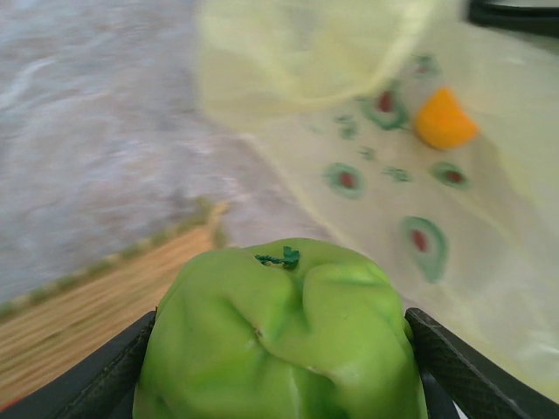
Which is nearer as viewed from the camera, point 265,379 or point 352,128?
point 265,379

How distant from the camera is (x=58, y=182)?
0.23 meters

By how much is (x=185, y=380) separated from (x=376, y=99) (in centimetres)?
37.3

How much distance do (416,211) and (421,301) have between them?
87 mm

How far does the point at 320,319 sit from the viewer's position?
73mm

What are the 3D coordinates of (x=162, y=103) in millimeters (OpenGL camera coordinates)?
(-99, 92, -290)

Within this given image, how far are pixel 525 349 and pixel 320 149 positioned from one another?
246 mm

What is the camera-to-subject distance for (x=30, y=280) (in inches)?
7.85

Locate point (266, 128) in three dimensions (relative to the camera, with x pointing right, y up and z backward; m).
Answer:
(-0.011, 0.075, -0.313)

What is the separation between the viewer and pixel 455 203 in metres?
0.34

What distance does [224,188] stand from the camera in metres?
0.27

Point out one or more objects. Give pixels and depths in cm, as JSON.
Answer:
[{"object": "green apple", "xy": [281, 336], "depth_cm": 7.1}, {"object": "mat", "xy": [79, 332], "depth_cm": 18.9}]

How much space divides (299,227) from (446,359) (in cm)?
20.7

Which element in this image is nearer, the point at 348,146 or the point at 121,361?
the point at 121,361

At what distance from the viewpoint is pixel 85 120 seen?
0.853ft

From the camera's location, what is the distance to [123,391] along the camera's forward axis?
0.235 feet

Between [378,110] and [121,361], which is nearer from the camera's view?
[121,361]

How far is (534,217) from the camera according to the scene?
373mm
